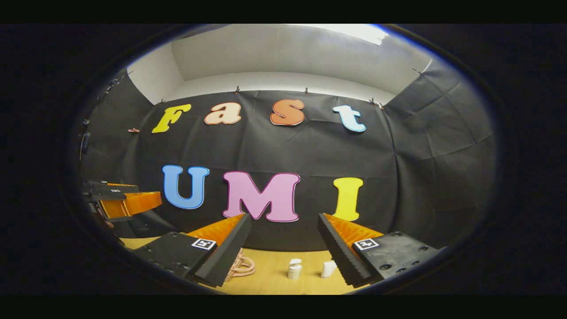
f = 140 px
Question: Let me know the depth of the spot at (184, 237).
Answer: Around 64 millimeters

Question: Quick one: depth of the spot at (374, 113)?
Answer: Around 722 millimeters

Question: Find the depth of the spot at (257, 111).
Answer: Around 710 millimeters

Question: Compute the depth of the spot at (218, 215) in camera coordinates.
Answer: Around 603 millimeters

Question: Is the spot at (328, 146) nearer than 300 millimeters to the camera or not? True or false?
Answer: False

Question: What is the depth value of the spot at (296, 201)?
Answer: Around 603 millimeters

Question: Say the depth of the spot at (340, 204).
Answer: Around 602 millimeters

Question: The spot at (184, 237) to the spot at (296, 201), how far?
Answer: Around 565 millimeters

